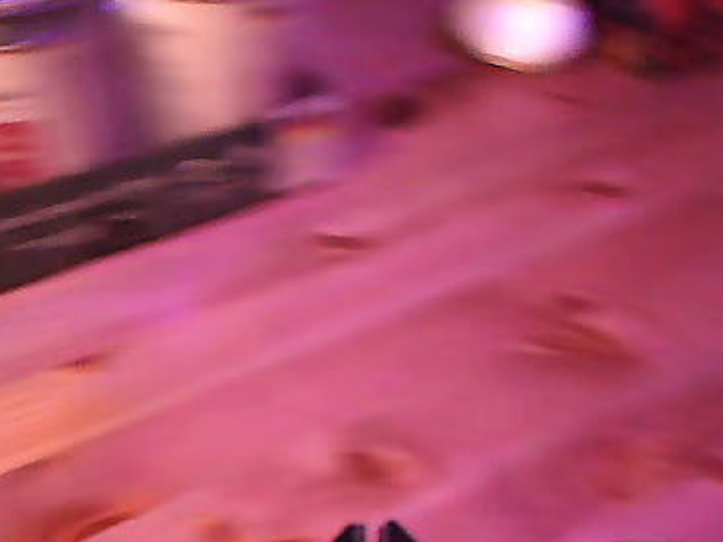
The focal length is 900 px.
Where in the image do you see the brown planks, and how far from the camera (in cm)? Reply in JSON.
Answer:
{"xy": [487, 368], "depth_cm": 41.6}

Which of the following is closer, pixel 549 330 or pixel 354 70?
pixel 549 330

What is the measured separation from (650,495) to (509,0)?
35.7cm

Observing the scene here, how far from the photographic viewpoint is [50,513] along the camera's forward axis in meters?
0.340

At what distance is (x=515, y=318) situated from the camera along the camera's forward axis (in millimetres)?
443

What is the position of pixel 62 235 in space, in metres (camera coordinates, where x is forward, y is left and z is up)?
(0.435, 0.145, 0.017)

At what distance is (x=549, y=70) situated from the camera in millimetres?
632

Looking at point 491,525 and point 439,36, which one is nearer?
point 491,525

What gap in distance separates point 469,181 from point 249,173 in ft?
0.424

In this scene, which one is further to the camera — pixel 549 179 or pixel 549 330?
pixel 549 179

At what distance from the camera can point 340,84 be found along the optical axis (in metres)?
0.601

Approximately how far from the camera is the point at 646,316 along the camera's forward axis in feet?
1.474

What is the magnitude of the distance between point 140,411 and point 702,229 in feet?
1.045

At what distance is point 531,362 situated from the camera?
1.379ft

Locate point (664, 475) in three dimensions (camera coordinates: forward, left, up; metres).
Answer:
(0.375, -0.125, -0.085)

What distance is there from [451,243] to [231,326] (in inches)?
5.15

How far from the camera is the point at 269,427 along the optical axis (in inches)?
14.95

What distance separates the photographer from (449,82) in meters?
0.612
